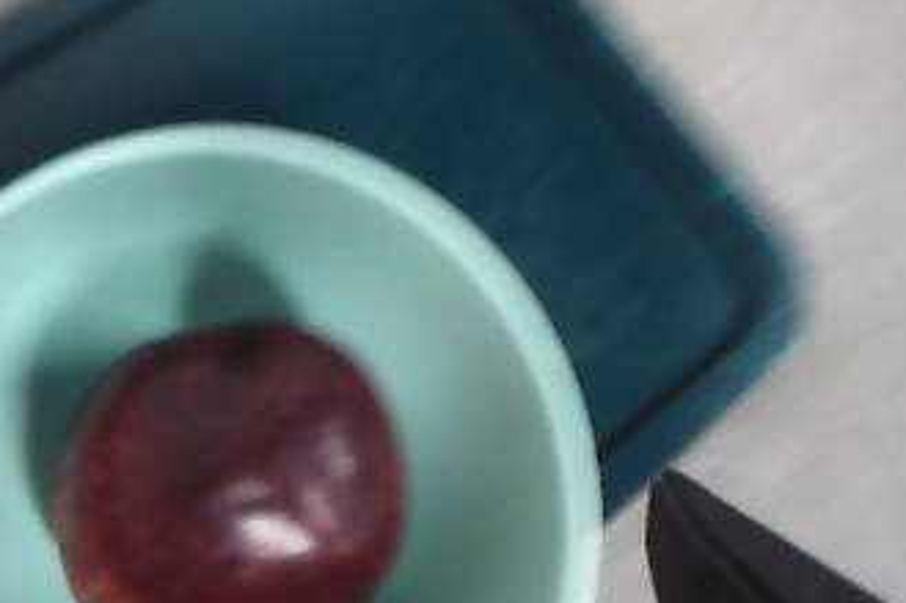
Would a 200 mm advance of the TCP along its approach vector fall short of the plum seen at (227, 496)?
no
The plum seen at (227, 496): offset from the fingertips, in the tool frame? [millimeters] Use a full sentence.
The hand-frame displacement from the fingertips to the plum seen at (227, 496) is 14 mm to the left, 46 mm down and 73 mm forward.
